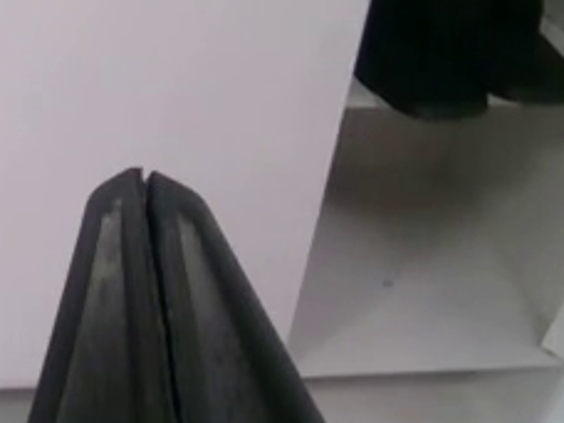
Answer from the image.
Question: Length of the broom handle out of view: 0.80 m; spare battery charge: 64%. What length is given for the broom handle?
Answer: 0.80 m

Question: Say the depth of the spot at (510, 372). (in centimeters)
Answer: 76

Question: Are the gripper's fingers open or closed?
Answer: Closed, or very nearly so

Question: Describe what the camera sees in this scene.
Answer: A dark two-part gripper points up from the lower left, in front of a large plain white panel. To the right of the panel is a pale, open compartment with nothing obvious standing in it. Dark objects with rounded ends stick out over the edge above that compartment.

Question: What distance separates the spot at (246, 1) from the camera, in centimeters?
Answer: 44

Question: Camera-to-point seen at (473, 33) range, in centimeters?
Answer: 64

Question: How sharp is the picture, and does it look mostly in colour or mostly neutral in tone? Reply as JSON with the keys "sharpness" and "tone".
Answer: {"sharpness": "soft and slightly blurry", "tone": "mostly neutral"}

